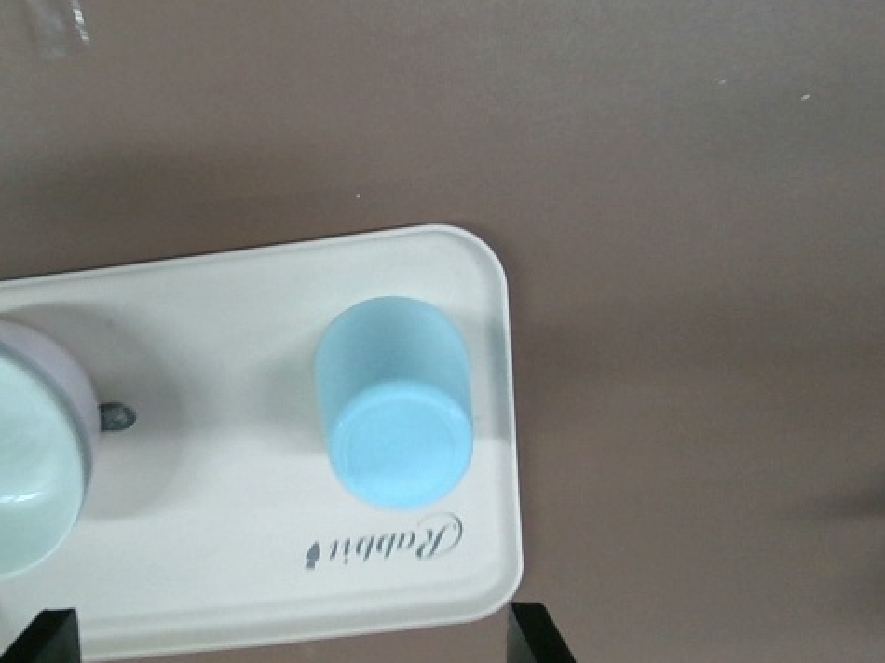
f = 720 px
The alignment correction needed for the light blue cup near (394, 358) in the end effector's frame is 30 millimeters to the right and 46 millimeters up.
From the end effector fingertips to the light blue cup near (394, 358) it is 141 millimeters.
